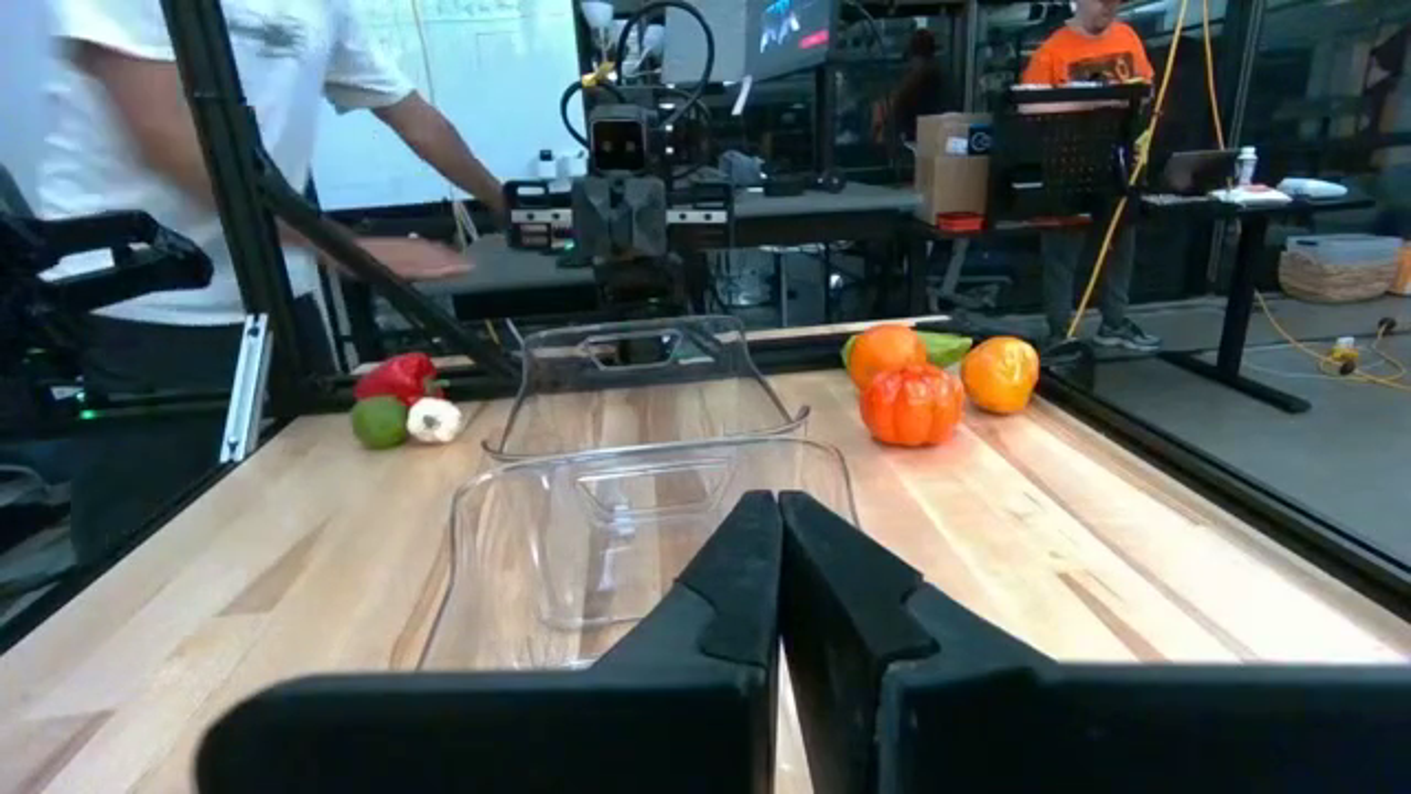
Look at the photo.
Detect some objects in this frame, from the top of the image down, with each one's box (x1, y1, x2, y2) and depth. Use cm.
1. clear plastic bin: [1285, 234, 1402, 267], 308.5 cm
2. wicker basket: [1279, 251, 1398, 302], 317.8 cm
3. orange pumpkin: [847, 324, 928, 390], 68.5 cm
4. green avocado: [842, 331, 972, 368], 72.5 cm
5. orange pumpkin: [961, 337, 1038, 415], 62.2 cm
6. red bell pepper: [355, 353, 443, 408], 67.1 cm
7. orange pumpkin: [860, 364, 963, 448], 56.2 cm
8. green avocado: [351, 395, 408, 450], 62.8 cm

